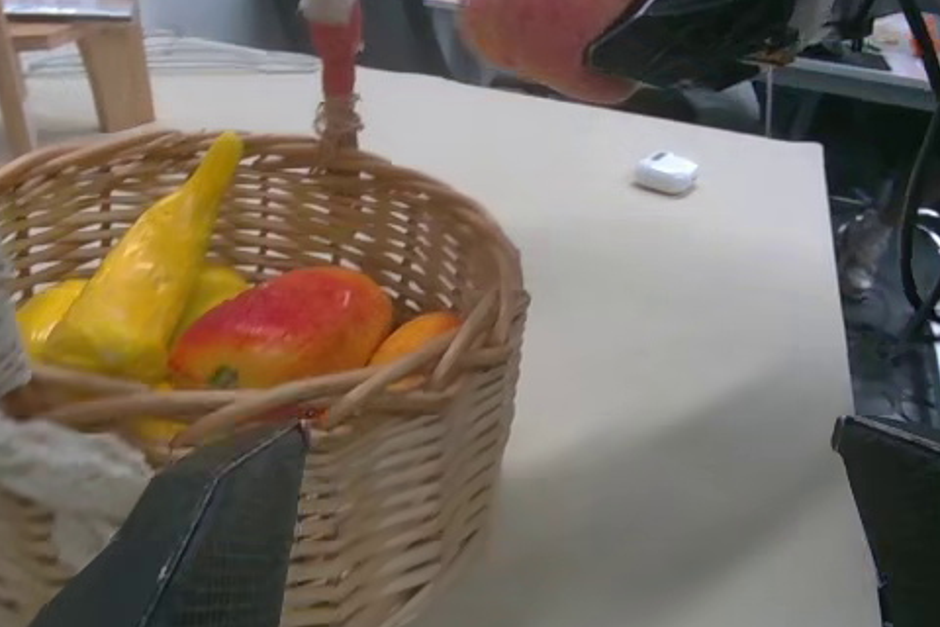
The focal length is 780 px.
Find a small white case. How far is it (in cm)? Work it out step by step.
Position in the image: (662, 171)
Endpoints: (635, 167), (696, 179)
Size in the image = √((696 - 635)² + (179 - 167)²) = 62 px
True size ≈ 5.2 cm
Distance from the camera = focal length × true size / size in the image = 780 × 5.2 / 62 = 65.4 cm
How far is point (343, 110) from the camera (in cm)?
29.7
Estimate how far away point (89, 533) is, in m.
0.162
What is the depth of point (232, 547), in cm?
7.4
